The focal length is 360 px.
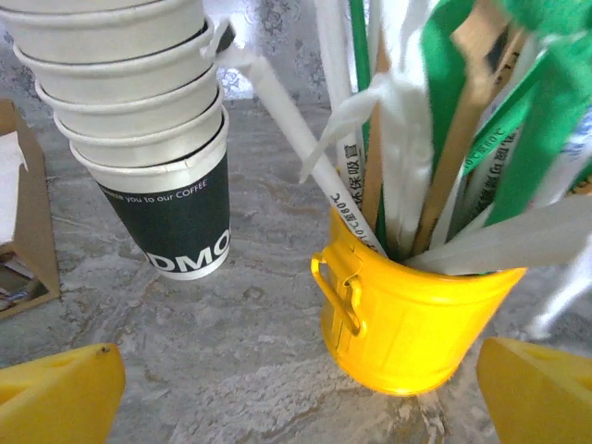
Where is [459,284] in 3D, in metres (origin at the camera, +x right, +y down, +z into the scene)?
(0.058, 0.022, 0.129)

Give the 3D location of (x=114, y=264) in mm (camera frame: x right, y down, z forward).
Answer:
(-140, 32, 275)

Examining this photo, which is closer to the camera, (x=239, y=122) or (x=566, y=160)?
(x=566, y=160)

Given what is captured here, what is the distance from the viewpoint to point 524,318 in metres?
0.24

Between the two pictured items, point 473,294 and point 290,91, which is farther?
point 290,91

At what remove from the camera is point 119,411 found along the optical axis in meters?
0.20

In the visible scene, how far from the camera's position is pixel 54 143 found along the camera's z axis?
392 millimetres

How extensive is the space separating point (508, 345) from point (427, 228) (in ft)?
0.19

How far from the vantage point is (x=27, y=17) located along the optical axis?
0.13m

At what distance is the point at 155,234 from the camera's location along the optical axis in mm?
215

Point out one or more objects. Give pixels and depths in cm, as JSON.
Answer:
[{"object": "yellow bucket", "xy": [407, 324], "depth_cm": 15.1}]

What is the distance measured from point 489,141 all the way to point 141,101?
0.469ft

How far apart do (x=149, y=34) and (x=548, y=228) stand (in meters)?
0.15

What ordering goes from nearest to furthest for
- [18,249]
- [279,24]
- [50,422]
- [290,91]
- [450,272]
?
1. [50,422]
2. [450,272]
3. [18,249]
4. [279,24]
5. [290,91]

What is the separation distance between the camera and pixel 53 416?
0.07m

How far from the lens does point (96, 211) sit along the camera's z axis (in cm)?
31.6

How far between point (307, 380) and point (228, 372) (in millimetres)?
48

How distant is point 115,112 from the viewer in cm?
14.8
